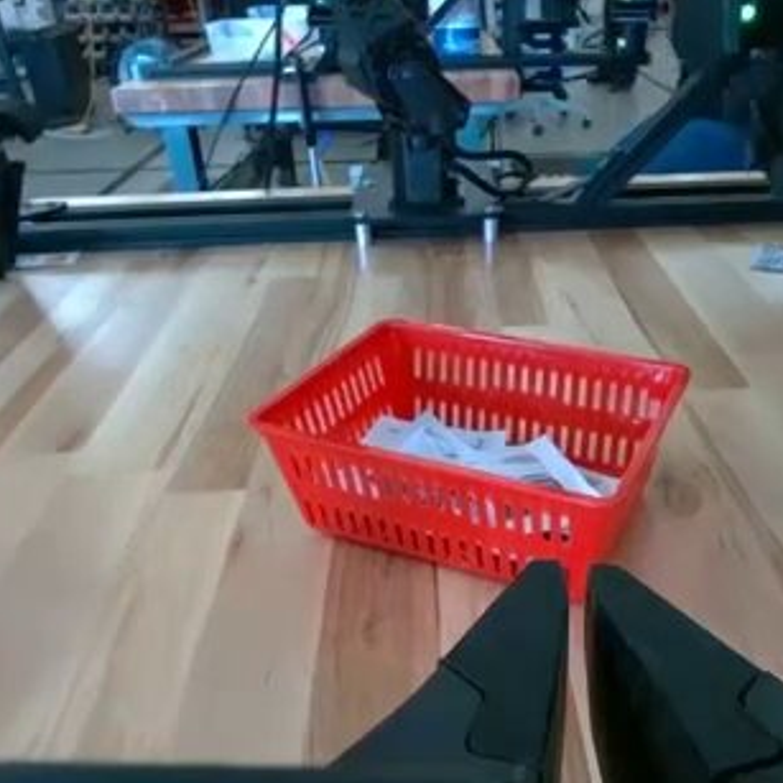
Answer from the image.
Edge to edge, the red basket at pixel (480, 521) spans 154 mm.
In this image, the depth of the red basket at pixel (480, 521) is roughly 301 mm.
